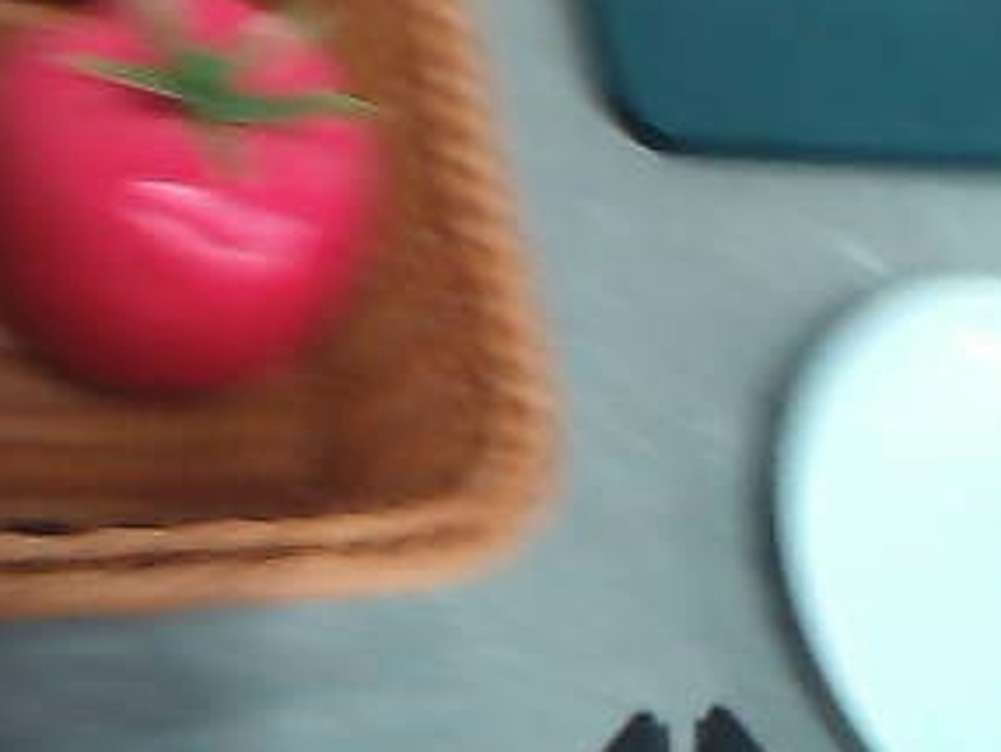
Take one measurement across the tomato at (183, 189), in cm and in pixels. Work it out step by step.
Real span ≈ 7.8 cm
Edge pixels: (116, 1), (249, 374)
Span in pixels = √((249 - 116)² + (374 - 1)²) = 396 px
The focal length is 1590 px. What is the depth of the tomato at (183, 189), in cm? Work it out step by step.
Depth = focal length · real span / span in pixels = 1590 · 7.8 / 396 = 31.3 cm
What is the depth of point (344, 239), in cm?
31.8
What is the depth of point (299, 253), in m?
0.307
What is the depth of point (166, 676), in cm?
33.1
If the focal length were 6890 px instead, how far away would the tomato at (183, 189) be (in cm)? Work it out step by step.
Depth = focal length · real span / span in pixels = 6890 · 7.8 / 396 = 135.7 cm
